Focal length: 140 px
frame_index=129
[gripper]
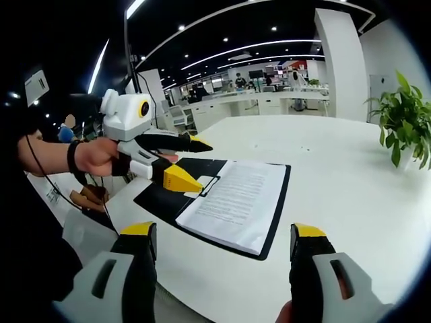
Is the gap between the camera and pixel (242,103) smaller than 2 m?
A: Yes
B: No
B: No
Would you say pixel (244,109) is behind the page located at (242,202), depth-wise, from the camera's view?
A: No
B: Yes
B: Yes
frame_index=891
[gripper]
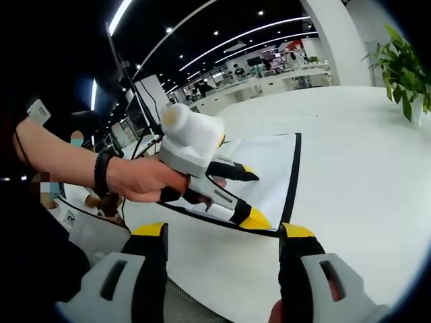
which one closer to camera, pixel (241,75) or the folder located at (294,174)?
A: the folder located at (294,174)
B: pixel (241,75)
A: the folder located at (294,174)
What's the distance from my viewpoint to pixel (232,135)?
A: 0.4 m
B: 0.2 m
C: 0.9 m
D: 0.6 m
D: 0.6 m
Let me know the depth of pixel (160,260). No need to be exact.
0.1 m
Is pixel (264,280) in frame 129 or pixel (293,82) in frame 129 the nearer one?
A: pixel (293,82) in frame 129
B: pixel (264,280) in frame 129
B: pixel (264,280) in frame 129
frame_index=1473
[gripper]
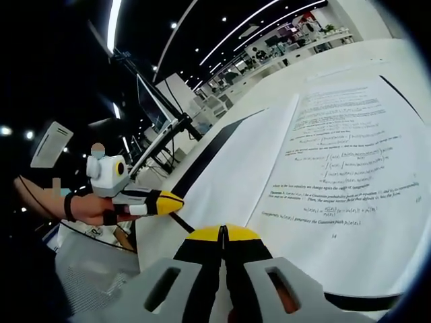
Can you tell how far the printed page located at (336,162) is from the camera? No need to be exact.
0.1 m
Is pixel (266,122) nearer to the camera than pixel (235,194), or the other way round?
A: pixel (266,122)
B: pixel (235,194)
B: pixel (235,194)
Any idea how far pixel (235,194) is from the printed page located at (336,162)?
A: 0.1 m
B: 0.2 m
A: 0.1 m
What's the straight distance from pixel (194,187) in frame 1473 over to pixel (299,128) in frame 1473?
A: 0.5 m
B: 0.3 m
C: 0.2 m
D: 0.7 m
C: 0.2 m
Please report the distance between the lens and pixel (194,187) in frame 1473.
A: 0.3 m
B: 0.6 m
A: 0.3 m
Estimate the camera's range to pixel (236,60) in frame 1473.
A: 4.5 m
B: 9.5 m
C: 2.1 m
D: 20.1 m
A: 4.5 m
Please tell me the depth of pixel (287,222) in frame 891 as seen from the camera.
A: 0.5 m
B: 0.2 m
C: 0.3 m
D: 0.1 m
B: 0.2 m
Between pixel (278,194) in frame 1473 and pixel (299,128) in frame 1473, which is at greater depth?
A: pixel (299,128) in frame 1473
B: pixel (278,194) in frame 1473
A: pixel (299,128) in frame 1473
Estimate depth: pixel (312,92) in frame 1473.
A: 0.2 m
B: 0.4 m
A: 0.2 m
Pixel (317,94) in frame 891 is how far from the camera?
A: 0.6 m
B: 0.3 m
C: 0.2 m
A: 0.6 m
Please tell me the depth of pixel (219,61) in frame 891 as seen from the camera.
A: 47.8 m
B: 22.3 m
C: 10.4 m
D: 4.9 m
D: 4.9 m
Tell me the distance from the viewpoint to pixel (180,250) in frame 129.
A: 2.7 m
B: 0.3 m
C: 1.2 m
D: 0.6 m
B: 0.3 m
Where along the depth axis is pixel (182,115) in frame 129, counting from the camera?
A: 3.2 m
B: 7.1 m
A: 3.2 m
